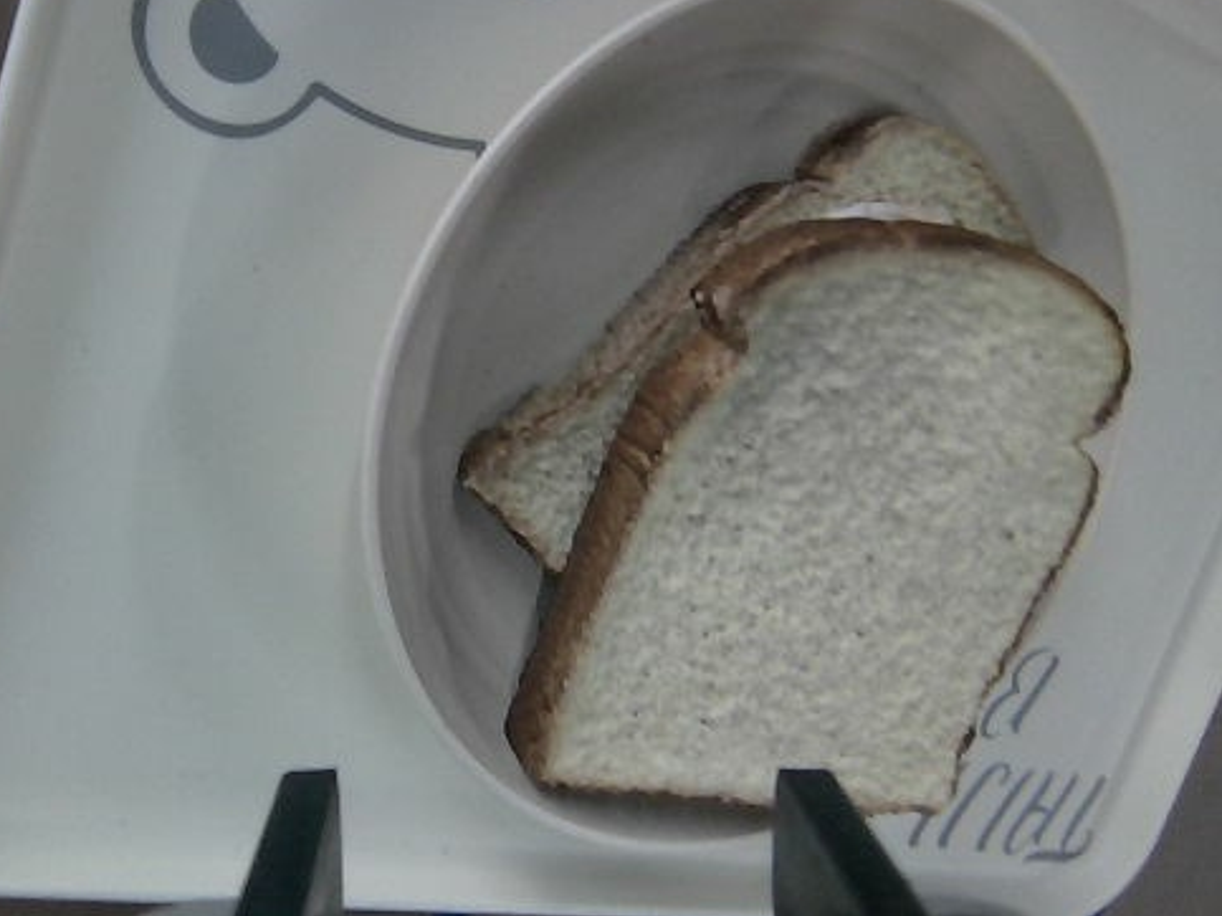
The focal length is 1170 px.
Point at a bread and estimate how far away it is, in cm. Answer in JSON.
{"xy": [846, 487], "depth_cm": 23.7}
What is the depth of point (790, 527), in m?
0.237
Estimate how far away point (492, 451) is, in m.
0.240
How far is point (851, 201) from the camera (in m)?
0.247
